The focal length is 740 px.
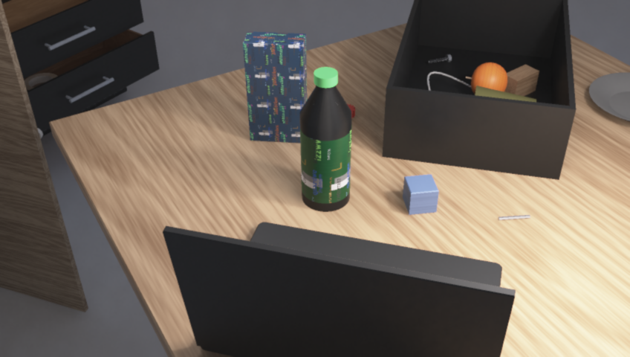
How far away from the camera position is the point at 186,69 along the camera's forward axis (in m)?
2.820

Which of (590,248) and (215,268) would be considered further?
(590,248)

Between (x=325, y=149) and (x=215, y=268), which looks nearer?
(x=215, y=268)

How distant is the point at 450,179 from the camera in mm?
1077

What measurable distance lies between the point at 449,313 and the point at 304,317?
0.147m

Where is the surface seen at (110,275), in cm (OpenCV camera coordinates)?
(-53.8, 25.5, 194.3)

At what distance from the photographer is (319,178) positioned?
3.243 ft

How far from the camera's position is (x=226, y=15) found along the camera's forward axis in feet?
10.475

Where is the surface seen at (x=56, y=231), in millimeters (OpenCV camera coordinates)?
(-588, 121, 1682)

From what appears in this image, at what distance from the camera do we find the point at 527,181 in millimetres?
1072

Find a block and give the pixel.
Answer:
[420,194]

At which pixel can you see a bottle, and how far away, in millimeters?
(325, 145), 954 millimeters

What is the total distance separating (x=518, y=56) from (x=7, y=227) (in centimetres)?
121.1

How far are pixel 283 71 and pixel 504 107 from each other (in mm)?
320

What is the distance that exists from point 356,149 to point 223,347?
432 millimetres

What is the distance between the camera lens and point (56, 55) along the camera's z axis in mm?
2159

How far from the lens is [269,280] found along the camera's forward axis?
696 millimetres

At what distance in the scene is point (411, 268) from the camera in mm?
915

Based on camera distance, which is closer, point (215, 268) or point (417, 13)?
point (215, 268)
